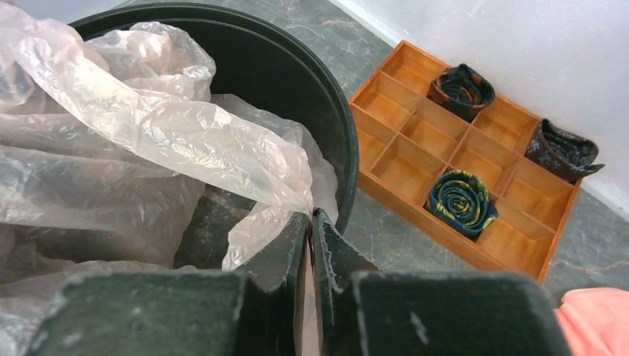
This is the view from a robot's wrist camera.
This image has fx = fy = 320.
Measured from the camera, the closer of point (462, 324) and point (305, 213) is point (462, 324).
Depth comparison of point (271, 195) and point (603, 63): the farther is point (603, 63).
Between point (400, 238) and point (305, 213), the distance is 34.9 cm.
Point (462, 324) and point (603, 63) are 55.4 cm apart.
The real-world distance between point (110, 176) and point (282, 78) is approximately 13.9 cm.
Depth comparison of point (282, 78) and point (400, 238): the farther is point (400, 238).
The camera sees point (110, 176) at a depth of 21.5 cm.
